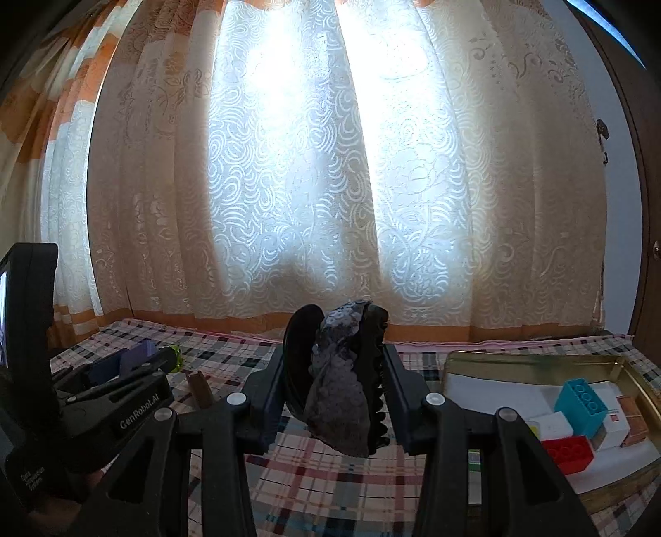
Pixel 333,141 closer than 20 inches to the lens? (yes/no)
Yes
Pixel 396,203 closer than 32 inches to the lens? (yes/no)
Yes
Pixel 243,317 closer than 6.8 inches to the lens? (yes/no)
No
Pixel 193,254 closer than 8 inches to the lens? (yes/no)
No
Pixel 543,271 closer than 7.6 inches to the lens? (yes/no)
No
